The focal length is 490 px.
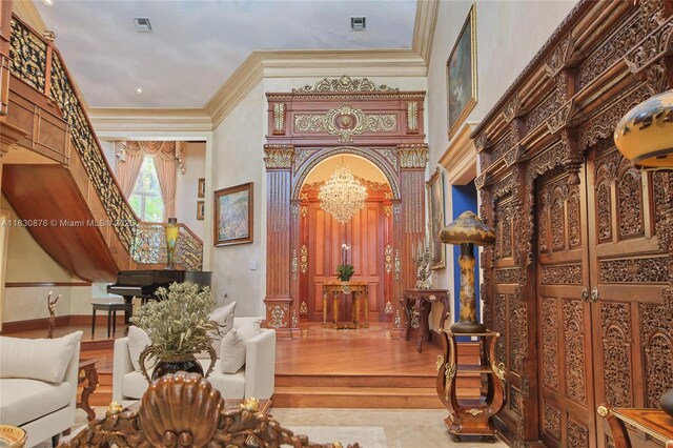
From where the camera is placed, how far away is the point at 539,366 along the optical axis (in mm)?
3557

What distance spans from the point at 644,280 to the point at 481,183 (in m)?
2.52

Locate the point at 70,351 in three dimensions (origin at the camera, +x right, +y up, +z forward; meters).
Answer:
(-2.17, -1.05, 3.99)

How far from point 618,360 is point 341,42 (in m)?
7.44

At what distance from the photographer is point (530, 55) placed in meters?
3.76

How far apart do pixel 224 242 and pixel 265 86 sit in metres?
3.06

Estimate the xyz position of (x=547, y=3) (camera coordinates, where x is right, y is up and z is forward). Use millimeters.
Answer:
(1467, 1533, 3396)

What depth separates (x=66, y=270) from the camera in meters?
9.63

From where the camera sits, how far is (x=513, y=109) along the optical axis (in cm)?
373

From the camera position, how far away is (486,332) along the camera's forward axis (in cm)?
400

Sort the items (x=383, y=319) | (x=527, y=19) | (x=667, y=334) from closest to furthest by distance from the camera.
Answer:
(x=667, y=334) → (x=527, y=19) → (x=383, y=319)

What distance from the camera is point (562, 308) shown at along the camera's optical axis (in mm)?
3205

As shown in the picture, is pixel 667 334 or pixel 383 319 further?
pixel 383 319

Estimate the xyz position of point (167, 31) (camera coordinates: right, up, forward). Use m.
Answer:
(-2.94, 3.36, 8.49)

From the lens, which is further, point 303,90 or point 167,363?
point 303,90

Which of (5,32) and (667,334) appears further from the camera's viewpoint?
(5,32)

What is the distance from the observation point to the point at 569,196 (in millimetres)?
3109

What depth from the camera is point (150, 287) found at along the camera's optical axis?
25.5 ft

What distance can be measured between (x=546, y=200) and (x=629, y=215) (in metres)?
1.12

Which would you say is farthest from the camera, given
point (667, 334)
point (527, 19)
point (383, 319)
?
point (383, 319)

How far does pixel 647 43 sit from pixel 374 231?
31.9ft

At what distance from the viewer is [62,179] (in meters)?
7.20

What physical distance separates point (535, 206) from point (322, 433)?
259 cm
